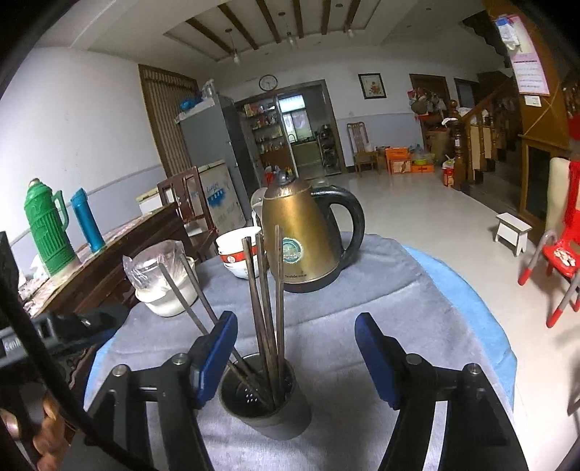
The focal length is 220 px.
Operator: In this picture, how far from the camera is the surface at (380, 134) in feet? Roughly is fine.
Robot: 12 ft
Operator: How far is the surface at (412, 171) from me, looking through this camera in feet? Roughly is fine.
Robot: 11 ft
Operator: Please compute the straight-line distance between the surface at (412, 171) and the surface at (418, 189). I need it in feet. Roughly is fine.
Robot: 4 ft
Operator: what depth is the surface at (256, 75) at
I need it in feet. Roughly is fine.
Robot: 11 ft
